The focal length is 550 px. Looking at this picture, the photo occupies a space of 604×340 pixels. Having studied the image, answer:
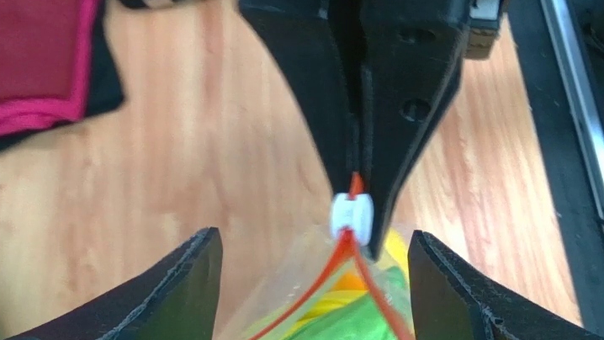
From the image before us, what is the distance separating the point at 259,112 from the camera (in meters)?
0.455

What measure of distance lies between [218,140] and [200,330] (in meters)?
0.336

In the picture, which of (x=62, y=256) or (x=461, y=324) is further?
(x=62, y=256)

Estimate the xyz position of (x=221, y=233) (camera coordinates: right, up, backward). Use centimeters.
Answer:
(-6.2, -5.0, -42.7)

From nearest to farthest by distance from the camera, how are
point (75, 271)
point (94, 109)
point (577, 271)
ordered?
point (577, 271)
point (75, 271)
point (94, 109)

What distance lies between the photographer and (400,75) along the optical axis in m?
0.138

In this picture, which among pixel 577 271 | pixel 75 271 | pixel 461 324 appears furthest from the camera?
pixel 75 271

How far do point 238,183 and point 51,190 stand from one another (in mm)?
158

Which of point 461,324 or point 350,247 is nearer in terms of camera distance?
point 461,324

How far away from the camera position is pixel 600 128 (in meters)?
0.412

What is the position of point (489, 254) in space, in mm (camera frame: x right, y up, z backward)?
(138, -62, -396)

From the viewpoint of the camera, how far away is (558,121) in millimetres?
429

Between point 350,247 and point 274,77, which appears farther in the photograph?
point 274,77

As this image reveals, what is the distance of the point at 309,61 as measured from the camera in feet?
0.462

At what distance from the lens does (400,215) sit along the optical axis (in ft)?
1.357

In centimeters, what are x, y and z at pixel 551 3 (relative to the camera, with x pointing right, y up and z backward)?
(20.9, 13.9, -45.0)

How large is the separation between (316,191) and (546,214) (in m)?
0.173

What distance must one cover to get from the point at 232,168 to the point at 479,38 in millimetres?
298

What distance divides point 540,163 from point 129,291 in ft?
1.243

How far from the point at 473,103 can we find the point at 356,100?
30.5 cm

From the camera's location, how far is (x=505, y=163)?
41.5 cm

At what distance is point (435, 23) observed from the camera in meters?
0.116

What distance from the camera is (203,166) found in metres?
0.446
